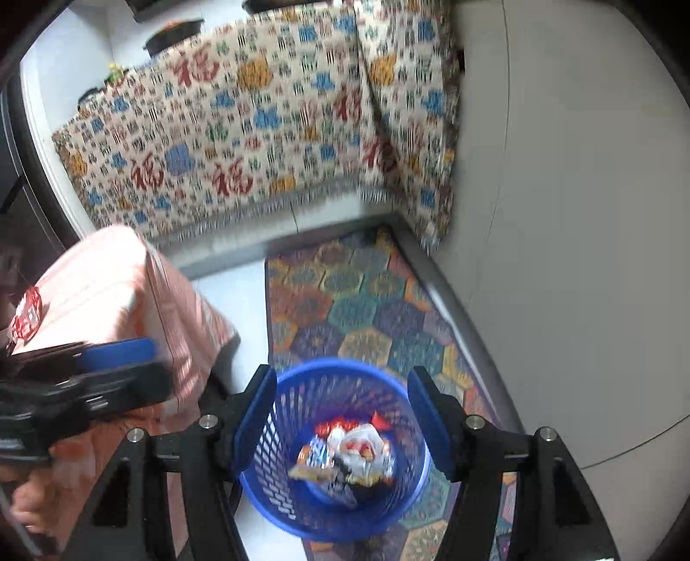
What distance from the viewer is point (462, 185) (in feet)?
1.414

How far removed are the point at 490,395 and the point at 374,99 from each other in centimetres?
74.1

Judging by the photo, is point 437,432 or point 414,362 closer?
point 437,432

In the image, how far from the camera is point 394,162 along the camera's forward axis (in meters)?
0.640

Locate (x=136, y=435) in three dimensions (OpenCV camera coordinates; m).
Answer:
(-0.067, 0.046, 0.059)

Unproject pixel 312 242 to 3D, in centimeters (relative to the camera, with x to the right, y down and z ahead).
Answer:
(-10.7, -19.2, 94.2)

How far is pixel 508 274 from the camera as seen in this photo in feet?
1.248

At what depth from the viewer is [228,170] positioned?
643 mm

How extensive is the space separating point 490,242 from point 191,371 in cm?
54.2

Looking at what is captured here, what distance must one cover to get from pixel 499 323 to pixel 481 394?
203 millimetres

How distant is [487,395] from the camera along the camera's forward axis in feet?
1.710

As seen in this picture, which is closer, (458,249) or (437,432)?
(437,432)

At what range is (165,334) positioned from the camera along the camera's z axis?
0.315m

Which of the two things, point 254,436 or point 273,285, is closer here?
point 254,436

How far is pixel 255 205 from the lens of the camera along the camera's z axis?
0.753 metres

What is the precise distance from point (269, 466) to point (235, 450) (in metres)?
0.357

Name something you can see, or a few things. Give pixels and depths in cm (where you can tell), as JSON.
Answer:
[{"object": "striped pink cloth", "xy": [121, 285], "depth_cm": 22.5}, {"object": "patterned rug", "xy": [358, 302], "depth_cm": 76.7}, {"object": "blue basket", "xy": [263, 496]}]

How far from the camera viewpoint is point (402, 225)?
0.913 metres
